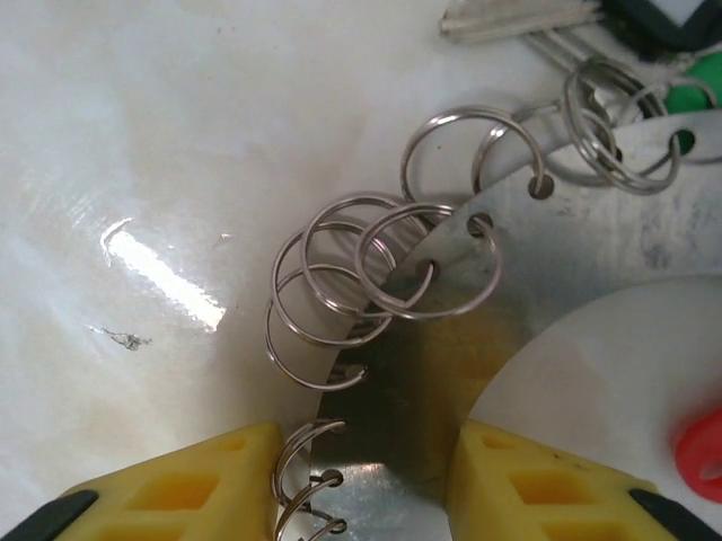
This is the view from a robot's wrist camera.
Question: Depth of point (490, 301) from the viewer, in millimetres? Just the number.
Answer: 78

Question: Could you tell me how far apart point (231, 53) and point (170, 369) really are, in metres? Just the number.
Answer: 0.061

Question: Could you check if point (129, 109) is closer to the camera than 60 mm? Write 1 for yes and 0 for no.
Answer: 0

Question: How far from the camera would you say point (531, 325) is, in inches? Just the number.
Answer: 3.1

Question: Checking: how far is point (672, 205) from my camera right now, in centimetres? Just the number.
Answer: 7.3

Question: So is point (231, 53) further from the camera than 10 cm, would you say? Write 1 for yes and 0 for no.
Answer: 0

